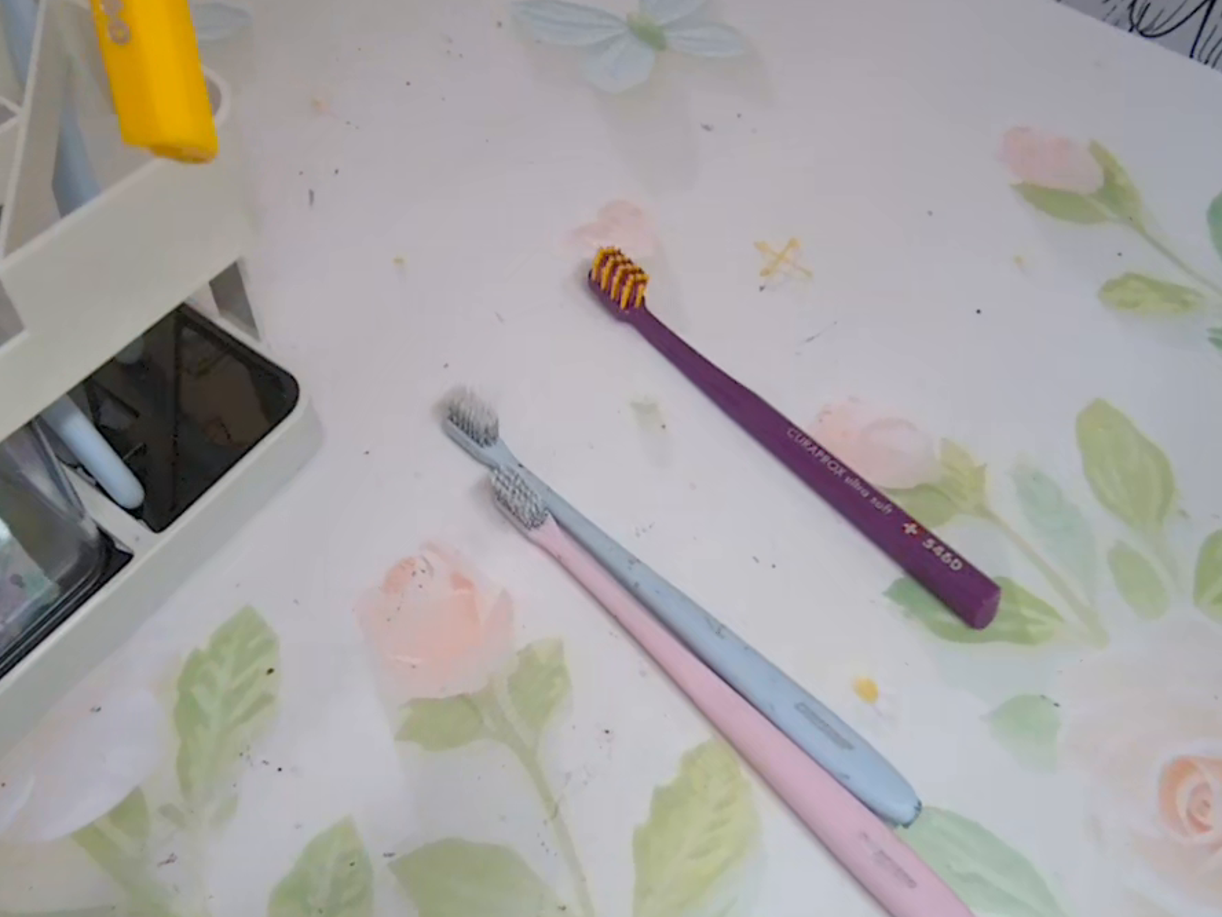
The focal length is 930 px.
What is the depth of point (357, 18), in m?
0.447
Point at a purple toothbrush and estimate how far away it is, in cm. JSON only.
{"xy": [790, 433], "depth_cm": 31.4}
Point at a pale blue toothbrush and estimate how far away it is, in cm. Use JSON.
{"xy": [676, 603], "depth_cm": 28.2}
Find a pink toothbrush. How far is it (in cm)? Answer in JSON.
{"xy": [758, 735], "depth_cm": 26.0}
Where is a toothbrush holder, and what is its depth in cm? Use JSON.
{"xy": [134, 263], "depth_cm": 21.0}
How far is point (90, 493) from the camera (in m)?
0.275
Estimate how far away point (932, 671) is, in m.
0.279
